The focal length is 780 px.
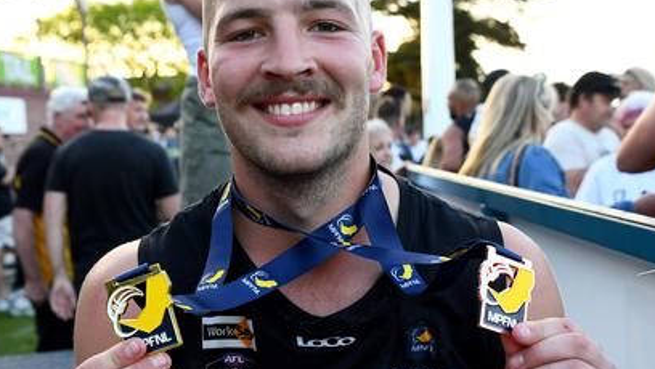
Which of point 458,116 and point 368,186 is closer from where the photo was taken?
point 368,186

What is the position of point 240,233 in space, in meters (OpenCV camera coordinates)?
(-0.19, 0.11, 1.67)

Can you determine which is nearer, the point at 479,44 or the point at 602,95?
the point at 602,95

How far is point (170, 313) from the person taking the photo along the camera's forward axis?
1.24 metres

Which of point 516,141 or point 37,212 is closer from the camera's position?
point 516,141

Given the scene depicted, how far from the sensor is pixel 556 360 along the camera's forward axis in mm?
1191

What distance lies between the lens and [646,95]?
518 centimetres

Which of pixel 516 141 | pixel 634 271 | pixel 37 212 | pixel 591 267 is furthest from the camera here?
pixel 37 212

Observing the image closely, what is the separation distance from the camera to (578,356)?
47.0 inches

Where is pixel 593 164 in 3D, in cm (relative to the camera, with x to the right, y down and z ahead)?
(162, -12, 478)

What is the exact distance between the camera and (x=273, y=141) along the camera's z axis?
1.50 meters

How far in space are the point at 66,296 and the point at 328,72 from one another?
11.7ft

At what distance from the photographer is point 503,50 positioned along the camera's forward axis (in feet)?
73.9

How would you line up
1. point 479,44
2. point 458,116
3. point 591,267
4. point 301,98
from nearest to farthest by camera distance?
1. point 301,98
2. point 591,267
3. point 458,116
4. point 479,44

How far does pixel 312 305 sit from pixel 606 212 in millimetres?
869

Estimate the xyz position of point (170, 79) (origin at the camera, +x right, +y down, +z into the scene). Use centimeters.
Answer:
(-1315, -882, 6557)

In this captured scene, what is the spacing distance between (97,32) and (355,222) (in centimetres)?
6697

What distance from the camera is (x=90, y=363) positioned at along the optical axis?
121cm

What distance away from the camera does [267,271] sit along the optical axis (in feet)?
4.73

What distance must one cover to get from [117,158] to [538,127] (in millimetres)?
2354

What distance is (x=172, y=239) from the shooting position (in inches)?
64.9

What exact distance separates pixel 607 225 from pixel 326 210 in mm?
736

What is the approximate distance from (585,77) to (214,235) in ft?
13.7
